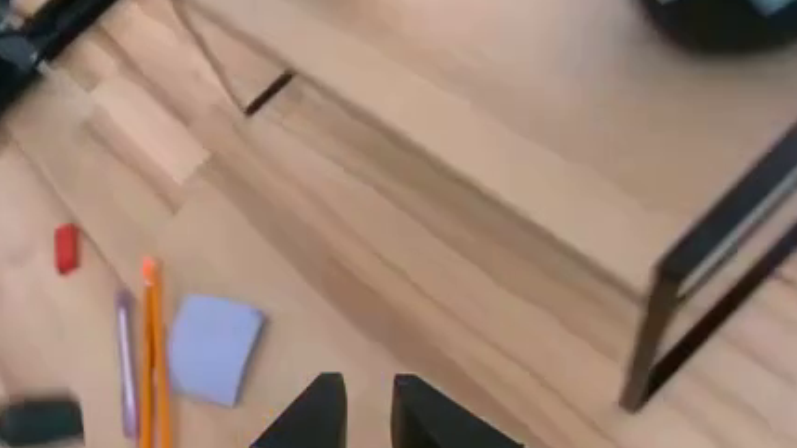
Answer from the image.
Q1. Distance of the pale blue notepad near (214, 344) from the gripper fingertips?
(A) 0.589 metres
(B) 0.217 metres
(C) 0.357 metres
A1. (C)

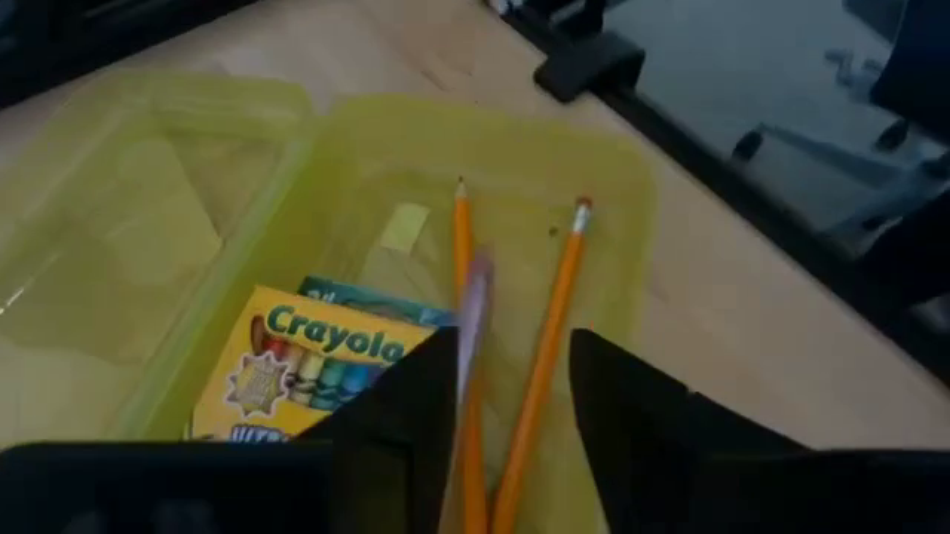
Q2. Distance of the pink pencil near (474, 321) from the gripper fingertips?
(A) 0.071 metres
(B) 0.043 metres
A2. (A)

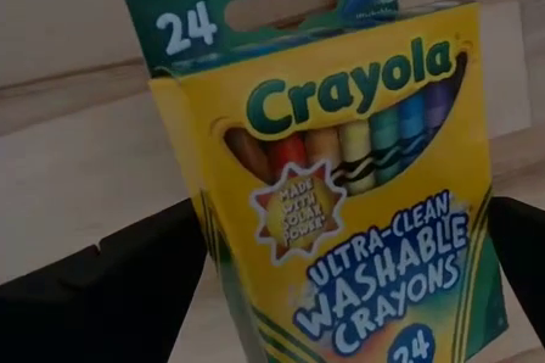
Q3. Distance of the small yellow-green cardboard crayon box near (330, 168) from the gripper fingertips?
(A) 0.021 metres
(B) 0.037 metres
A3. (B)

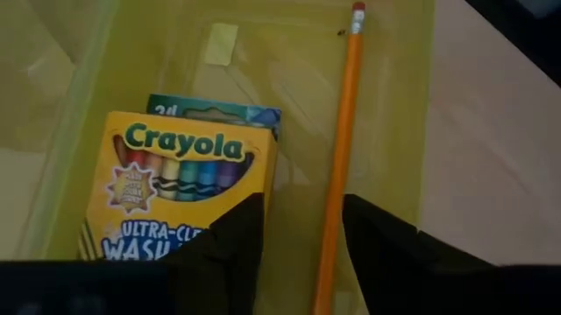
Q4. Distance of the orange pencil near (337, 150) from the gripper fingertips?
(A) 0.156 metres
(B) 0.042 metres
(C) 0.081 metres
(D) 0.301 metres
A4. (B)

